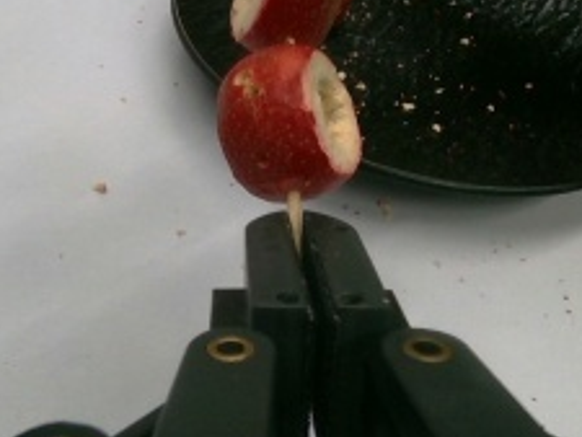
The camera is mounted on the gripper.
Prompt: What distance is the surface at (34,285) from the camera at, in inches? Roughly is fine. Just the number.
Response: 6

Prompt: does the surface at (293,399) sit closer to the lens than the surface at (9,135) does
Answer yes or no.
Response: yes

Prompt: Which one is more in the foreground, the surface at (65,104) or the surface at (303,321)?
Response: surface at (303,321)

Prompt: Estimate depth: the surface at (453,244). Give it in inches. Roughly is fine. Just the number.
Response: 8

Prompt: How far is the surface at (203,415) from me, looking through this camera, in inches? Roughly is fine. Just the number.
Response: 2

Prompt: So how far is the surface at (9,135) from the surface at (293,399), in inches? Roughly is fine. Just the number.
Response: 6

